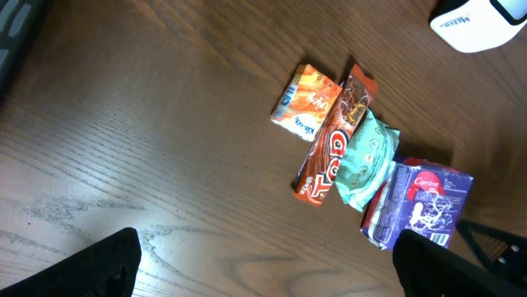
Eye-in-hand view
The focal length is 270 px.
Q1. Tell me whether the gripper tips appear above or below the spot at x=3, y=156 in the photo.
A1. below

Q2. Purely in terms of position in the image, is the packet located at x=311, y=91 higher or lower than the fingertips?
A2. higher

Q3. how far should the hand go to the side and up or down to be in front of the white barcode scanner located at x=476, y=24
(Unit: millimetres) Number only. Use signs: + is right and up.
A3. 248, 67

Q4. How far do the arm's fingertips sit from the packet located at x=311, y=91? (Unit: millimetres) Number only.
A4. 227

